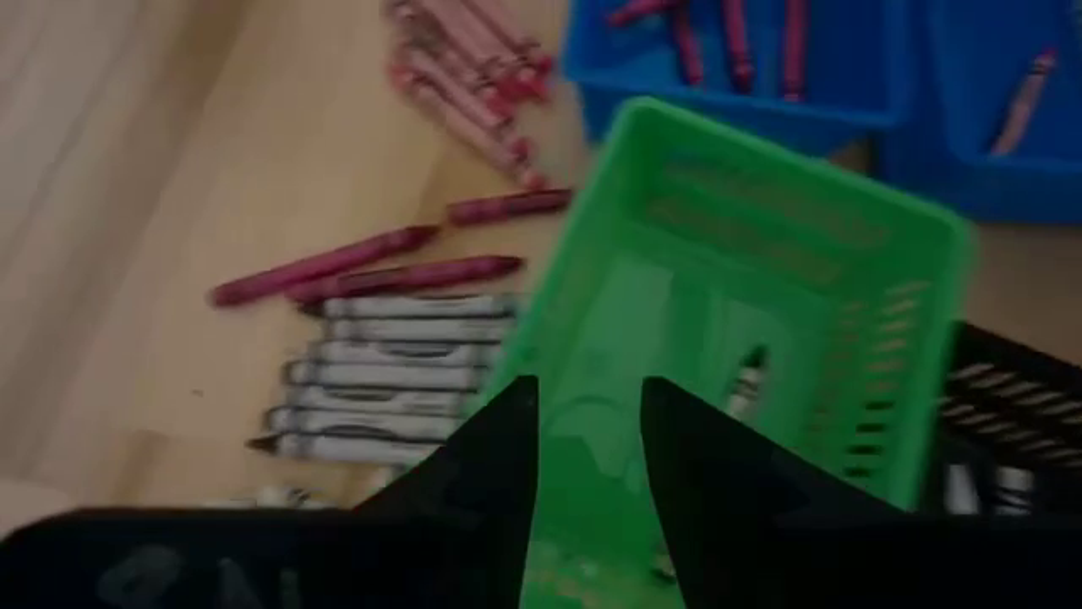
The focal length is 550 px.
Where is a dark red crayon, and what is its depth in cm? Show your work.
Location: (403, 239)
Opposite edges: (212, 300), (438, 229)
Apparent size = √((438 - 212)² + (300 - 229)²) = 237 px
True size ≈ 9.2 cm
Depth = focal length × true size / apparent size = 550 × 9.2 / 237 = 21.4 cm
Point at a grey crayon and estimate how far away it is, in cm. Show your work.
Location: (491, 305)
Opposite edges: (323, 306), (516, 306)
Apparent size = 516 - 323 = 193 px
True size ≈ 7.4 cm
Depth = focal length × true size / apparent size = 550 × 7.4 / 193 = 21.1 cm
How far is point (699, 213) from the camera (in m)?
0.204
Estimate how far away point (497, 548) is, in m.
0.061
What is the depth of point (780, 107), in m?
0.172
